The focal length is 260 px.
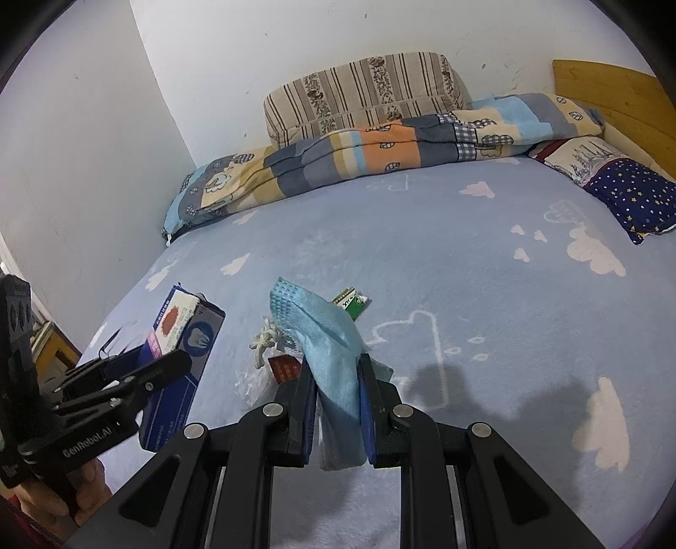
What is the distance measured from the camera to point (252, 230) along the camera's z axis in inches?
28.03

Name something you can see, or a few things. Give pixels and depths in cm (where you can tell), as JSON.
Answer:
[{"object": "green wrapper", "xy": [350, 302], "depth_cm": 32.8}, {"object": "small red packet", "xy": [285, 367]}, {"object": "light blue face mask", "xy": [333, 338], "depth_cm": 11.0}]

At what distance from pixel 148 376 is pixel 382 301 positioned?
285 mm

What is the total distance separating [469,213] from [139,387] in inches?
21.29

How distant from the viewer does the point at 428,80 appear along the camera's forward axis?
65.0cm

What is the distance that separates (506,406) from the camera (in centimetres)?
18.4

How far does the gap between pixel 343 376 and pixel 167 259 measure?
0.970 metres

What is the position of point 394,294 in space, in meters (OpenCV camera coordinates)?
(0.083, 0.003, 0.343)

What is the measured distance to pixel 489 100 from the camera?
25.71 inches

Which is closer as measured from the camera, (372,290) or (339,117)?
(372,290)

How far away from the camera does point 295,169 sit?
0.786 m

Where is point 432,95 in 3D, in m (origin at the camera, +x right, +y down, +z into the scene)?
(0.352, -0.694, 0.671)

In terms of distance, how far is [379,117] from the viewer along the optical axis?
0.792 m

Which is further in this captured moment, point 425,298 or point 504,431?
point 425,298

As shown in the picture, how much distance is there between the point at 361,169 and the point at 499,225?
481 mm

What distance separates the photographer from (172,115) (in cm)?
95.8

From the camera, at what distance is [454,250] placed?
1.217ft

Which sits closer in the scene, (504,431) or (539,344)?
(504,431)
